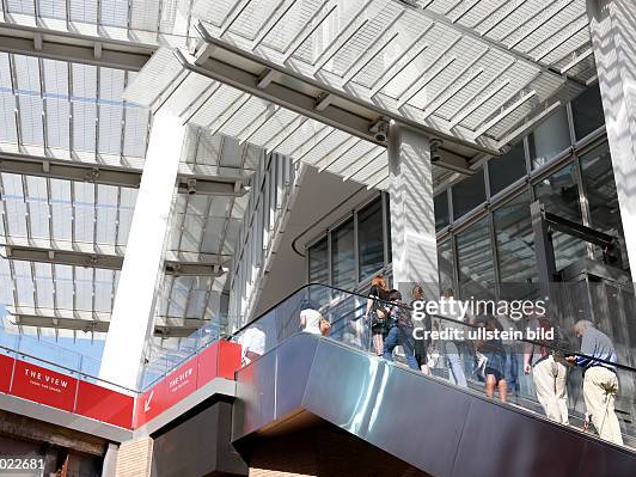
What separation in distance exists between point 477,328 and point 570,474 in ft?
8.39

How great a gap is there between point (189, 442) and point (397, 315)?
536 cm

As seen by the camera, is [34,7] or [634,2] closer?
[634,2]

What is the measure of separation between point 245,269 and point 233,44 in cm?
1731

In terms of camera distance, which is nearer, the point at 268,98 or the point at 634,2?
the point at 634,2

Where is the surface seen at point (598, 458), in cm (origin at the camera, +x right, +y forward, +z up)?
(245, 808, -192)

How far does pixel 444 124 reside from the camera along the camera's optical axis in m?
18.4

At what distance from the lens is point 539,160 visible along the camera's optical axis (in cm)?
2021

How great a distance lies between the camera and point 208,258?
36.9 meters

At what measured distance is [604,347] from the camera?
9380 millimetres

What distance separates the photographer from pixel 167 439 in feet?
53.7

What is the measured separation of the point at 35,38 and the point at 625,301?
15.8 m

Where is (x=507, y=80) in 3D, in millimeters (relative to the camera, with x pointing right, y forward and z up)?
(3523, 17223, 2934)

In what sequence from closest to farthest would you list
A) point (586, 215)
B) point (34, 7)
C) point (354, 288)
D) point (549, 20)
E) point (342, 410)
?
point (342, 410), point (549, 20), point (586, 215), point (34, 7), point (354, 288)

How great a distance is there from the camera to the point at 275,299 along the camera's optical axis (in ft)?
103

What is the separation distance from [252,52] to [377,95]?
8.71 ft

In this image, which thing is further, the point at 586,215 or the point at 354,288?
the point at 354,288

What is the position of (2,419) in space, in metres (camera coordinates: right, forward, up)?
(-5.41, 16.06, -3.10)

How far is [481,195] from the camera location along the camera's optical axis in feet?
71.8

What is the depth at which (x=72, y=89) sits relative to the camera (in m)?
27.3

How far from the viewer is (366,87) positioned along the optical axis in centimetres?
1769

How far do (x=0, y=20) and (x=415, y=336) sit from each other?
1548 centimetres

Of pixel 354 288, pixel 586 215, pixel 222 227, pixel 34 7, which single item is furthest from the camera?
pixel 222 227
